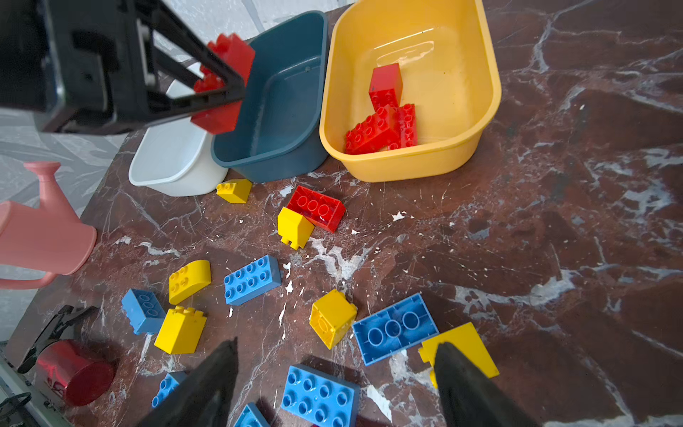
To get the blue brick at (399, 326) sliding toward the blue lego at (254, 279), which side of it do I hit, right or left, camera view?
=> right
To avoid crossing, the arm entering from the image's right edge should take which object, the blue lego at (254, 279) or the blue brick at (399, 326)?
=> the blue brick
